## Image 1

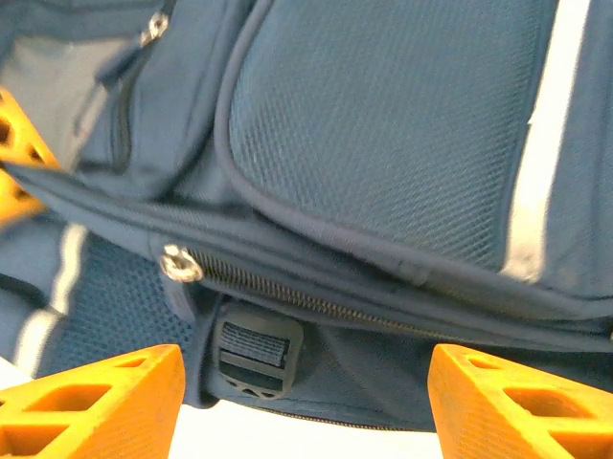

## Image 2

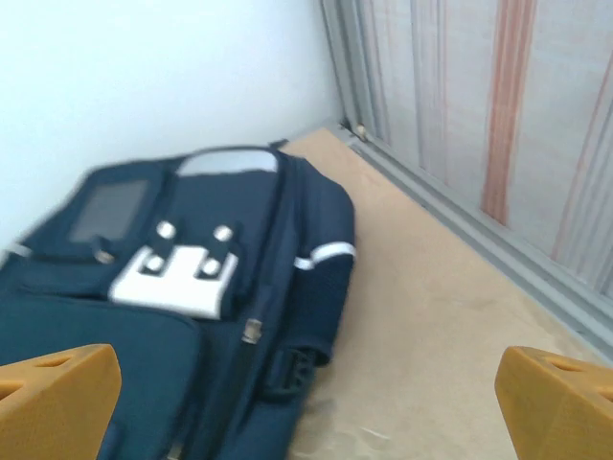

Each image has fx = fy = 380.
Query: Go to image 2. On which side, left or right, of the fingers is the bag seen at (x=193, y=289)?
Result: left
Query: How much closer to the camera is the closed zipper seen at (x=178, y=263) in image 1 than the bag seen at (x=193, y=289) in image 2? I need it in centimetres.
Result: 17.6
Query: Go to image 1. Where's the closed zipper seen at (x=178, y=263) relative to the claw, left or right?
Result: left
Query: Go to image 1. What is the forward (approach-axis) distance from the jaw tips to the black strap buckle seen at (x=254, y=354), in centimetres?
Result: 3.4
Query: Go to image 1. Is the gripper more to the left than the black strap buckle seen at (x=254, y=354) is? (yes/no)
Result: No.
